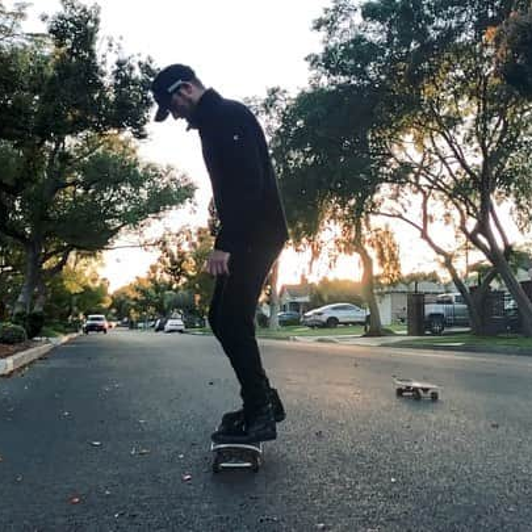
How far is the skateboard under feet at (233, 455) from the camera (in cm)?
364.5
